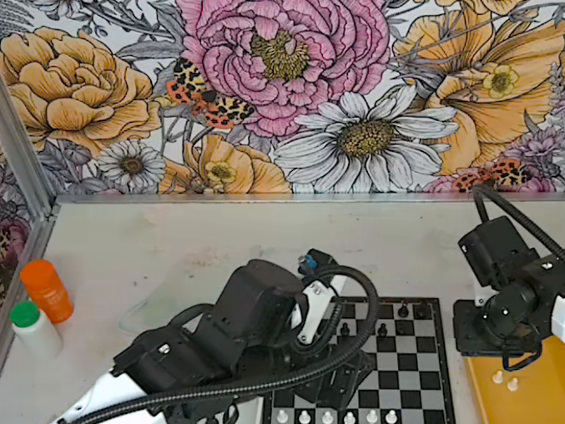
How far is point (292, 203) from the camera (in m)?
1.29
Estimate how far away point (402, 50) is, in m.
1.05
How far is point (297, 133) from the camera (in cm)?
117.4
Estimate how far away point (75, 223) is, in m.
1.22
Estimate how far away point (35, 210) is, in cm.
126.8
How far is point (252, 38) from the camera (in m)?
1.03
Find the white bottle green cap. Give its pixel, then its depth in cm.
(41, 339), 97.1 cm
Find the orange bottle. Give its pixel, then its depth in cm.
(47, 287), 100.3 cm
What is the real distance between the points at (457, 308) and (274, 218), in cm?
52.8
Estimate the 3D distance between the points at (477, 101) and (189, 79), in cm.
50.4
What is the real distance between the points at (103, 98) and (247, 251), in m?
0.37
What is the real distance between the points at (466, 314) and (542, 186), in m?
0.61
